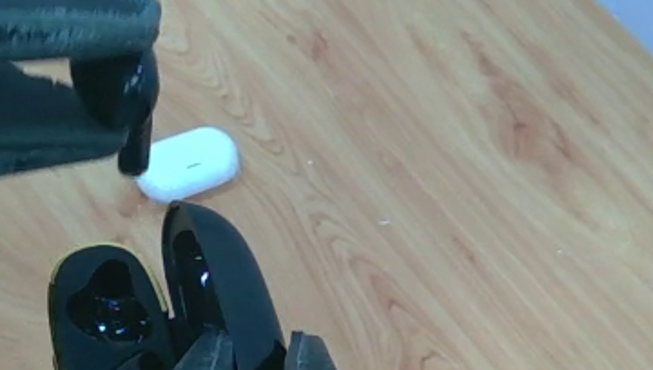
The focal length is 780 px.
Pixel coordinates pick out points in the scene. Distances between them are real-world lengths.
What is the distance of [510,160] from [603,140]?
0.083 meters

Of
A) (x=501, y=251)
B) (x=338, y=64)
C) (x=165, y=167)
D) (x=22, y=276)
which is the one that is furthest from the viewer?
(x=338, y=64)

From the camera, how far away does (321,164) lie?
53.5cm

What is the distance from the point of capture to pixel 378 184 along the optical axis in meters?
0.538

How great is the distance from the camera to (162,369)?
0.469ft

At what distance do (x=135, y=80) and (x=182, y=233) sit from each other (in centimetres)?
3.6

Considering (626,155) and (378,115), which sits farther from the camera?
(626,155)

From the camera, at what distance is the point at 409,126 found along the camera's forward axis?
1.863ft

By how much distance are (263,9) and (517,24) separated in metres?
0.205

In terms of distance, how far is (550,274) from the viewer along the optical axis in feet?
1.755

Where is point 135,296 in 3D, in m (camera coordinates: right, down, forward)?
(-0.038, 0.022, 0.153)

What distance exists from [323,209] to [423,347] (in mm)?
111

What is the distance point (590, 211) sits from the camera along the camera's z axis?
56.9 cm

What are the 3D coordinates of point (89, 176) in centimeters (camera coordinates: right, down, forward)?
(-15.1, -0.5, 48.9)

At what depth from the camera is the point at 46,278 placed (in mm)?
450

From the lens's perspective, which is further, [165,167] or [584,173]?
[584,173]

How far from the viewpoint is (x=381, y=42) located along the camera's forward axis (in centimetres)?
60.0

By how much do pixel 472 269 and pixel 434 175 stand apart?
2.86 inches

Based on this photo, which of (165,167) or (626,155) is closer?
(165,167)

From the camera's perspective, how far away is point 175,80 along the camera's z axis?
1.771 feet

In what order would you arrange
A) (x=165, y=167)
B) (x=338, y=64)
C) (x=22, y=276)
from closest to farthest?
1. (x=22, y=276)
2. (x=165, y=167)
3. (x=338, y=64)

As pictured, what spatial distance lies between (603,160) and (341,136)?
0.201 m

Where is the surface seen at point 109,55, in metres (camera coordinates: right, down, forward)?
(-0.034, -0.020, 0.123)
